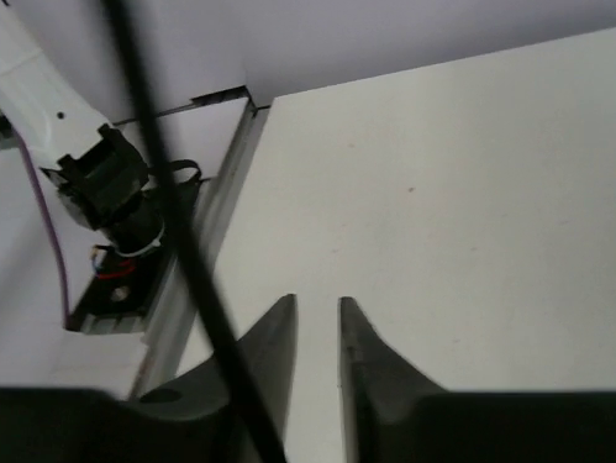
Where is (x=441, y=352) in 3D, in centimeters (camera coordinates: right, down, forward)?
(10.1, 9.2, 35.8)

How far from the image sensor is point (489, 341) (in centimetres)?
35.1

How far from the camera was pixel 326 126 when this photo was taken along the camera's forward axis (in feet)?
2.085

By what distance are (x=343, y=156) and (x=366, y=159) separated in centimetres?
3.1

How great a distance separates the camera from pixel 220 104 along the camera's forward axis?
30.36 inches

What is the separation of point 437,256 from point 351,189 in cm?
14.3

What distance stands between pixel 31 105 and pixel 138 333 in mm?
225

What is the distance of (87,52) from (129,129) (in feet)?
0.423

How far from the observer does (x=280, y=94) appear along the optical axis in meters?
0.768

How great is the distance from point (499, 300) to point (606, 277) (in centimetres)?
8.2

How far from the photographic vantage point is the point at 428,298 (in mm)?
396

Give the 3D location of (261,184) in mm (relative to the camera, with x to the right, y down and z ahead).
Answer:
(-56, -56, 591)

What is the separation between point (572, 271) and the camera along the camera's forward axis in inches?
14.49

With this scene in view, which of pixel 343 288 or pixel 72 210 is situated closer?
pixel 343 288

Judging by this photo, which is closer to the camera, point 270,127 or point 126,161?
point 126,161

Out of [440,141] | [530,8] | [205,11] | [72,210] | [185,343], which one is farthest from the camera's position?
[205,11]

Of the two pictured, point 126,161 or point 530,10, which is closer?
point 126,161

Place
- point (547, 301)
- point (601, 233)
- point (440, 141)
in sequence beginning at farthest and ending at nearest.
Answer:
point (440, 141)
point (601, 233)
point (547, 301)

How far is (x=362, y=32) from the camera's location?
67.7 cm

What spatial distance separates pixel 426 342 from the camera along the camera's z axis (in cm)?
36.8

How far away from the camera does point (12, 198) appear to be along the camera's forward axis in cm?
78.8

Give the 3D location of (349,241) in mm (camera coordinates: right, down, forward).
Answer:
(42, 10, 475)

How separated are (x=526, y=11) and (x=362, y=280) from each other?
44.6cm
